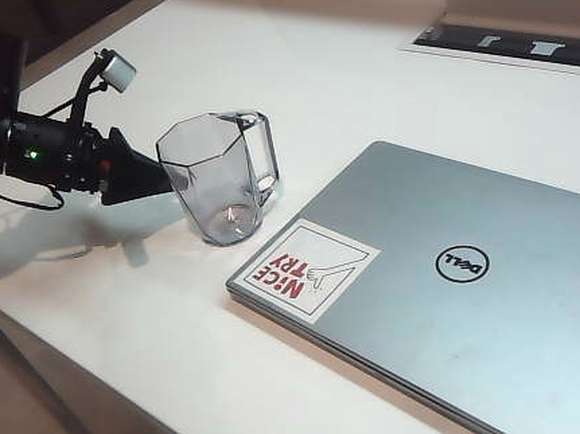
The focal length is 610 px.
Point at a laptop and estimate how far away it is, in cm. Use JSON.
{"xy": [502, 319], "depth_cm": 43.4}
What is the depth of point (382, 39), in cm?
81.5
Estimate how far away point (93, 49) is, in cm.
100.3
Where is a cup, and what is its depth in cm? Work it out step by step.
Pixel: (217, 183)
Endpoints: (201, 116), (257, 229)
Apparent span = √((257 - 201)² + (229 - 116)²) = 126 px
Physical span ≈ 11.8 cm
Distance from the camera = focal length × physical span / apparent span = 610 × 11.8 / 126 = 57.1 cm
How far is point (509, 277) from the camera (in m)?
0.459
